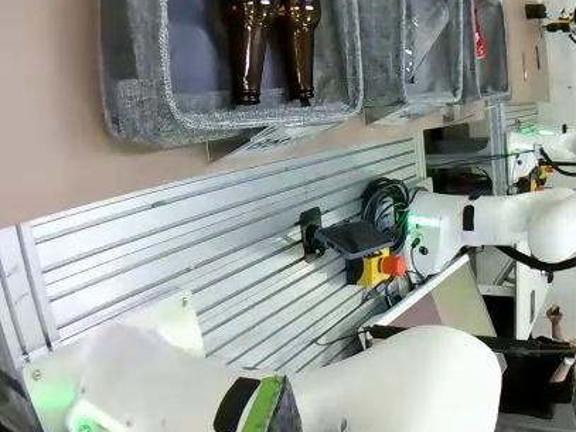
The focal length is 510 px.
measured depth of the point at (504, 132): 196cm
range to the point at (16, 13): 31cm
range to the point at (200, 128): 36cm
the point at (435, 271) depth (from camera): 114cm
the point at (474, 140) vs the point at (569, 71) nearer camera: the point at (474, 140)
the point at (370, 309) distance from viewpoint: 103cm
